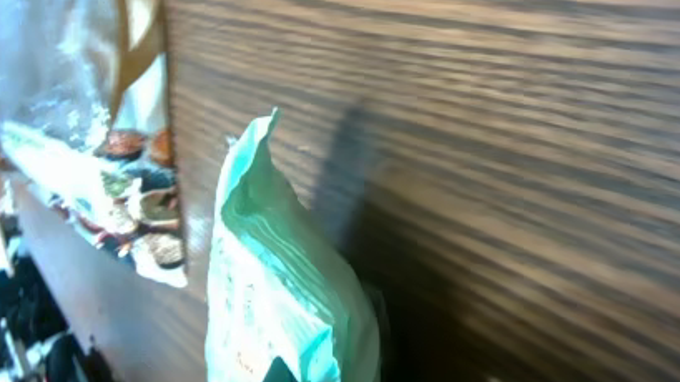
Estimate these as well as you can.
Query: Which of pixel column 576, row 364 and pixel column 87, row 301 is at the front, depth-wise?
Result: pixel column 576, row 364
Query: So how far away from us is pixel column 291, row 268 in this picture?
Result: 93 mm
Query: Order pixel column 117, row 231 and pixel column 275, row 309 by distance to the camera: which is closest?
Result: pixel column 275, row 309
Query: Where along the depth axis is pixel column 644, row 346, counting from the camera?
Result: 72 mm
Query: What's the z-distance of pixel column 291, row 367 from the camera?
Result: 89 mm
Query: Based on this photo, what's the distance between pixel column 87, row 301 and pixel column 117, row 231?
Result: 289 mm
